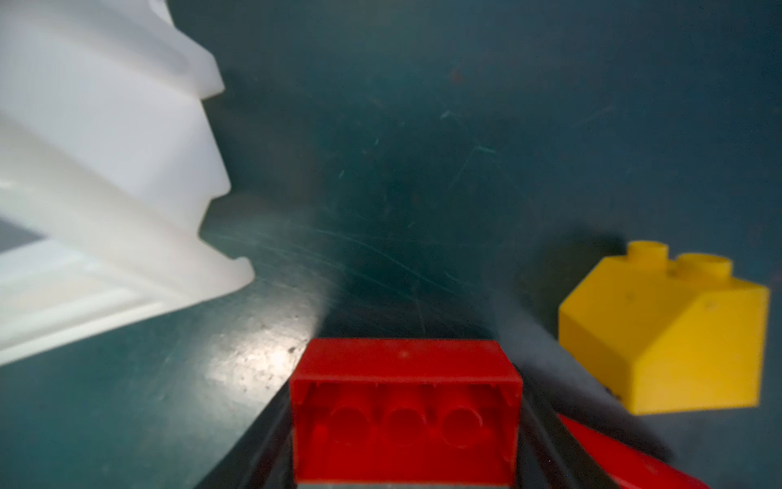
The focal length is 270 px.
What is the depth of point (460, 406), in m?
0.071
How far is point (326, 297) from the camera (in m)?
0.097
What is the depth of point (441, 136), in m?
0.090
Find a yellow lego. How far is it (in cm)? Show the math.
Pixel: (664, 323)
Edge pixels: (653, 412), (668, 259)
Apparent size = √((668 - 653)² + (412 - 259)²) = 154 px
Real size ≈ 4.0 cm
Distance = focal length · real size / apparent size = 270 · 4.0 / 154 = 7.0 cm
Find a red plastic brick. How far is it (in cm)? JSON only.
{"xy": [636, 471], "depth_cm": 8.3}
